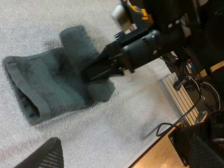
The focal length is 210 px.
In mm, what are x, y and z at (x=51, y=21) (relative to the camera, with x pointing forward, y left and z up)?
(487, 148, 151)

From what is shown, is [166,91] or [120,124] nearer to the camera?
[120,124]

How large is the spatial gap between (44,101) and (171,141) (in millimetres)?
351

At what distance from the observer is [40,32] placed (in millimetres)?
460

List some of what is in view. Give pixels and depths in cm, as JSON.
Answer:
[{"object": "ribbed metal rail", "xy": [175, 94], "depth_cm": 63.6}]

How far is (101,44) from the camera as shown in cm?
55.6

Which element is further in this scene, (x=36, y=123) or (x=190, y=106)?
(x=190, y=106)

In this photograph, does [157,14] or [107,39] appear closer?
[157,14]

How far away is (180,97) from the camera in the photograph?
64.4cm

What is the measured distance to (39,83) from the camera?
0.407m

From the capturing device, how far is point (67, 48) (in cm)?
38.5

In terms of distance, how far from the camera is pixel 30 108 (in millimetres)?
378

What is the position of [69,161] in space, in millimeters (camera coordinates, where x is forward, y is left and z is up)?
(388, 85, -134)

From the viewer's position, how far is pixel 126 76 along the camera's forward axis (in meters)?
0.566

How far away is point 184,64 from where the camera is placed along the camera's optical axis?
1.215m

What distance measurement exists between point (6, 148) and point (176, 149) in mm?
409

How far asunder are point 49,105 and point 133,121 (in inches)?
8.33

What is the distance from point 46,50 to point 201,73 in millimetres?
1081
